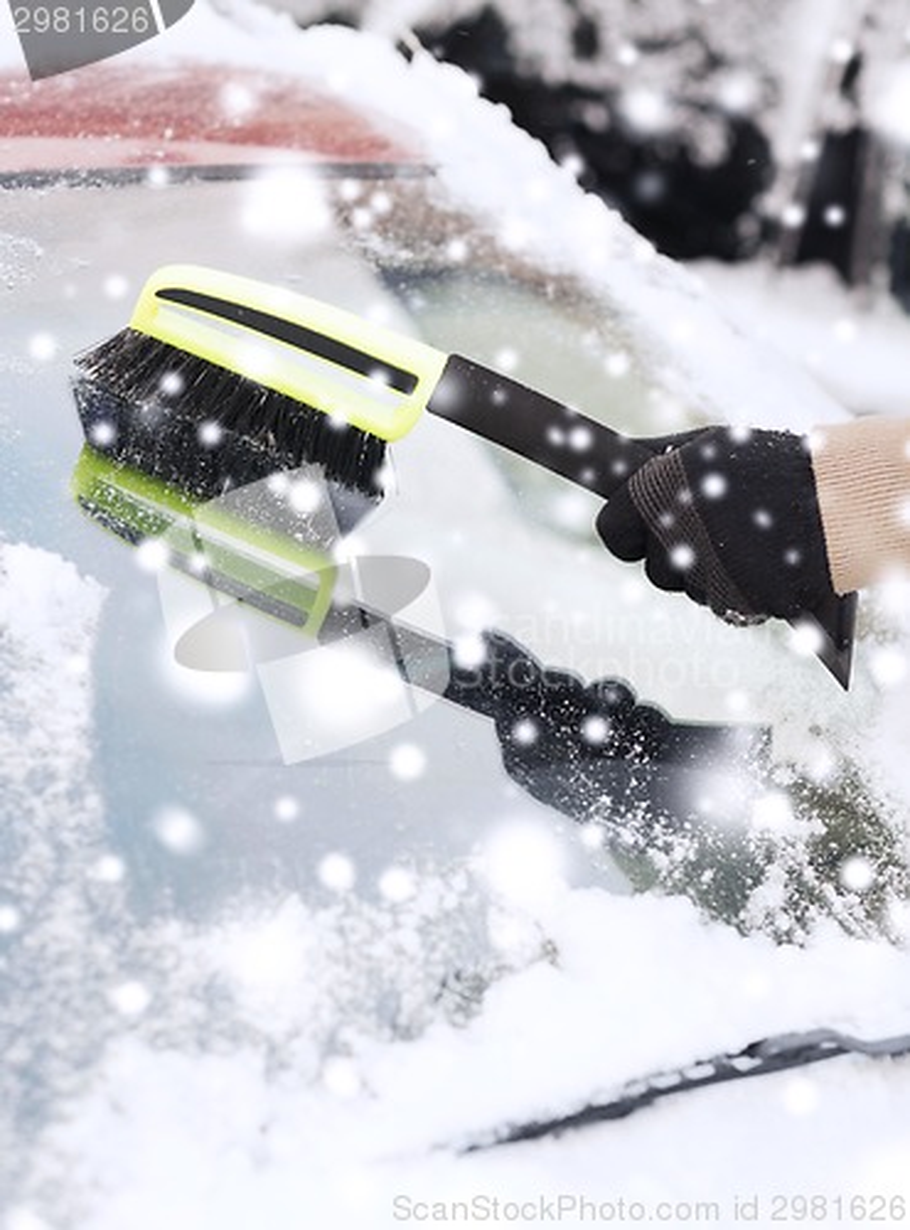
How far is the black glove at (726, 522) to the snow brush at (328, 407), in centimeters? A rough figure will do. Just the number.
21
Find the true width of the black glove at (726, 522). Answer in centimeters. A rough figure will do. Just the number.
11
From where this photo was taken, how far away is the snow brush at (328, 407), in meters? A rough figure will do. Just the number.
1.06
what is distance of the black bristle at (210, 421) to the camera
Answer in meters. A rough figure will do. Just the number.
1.06
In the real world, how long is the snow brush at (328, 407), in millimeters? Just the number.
410
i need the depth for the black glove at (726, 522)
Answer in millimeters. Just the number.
1010
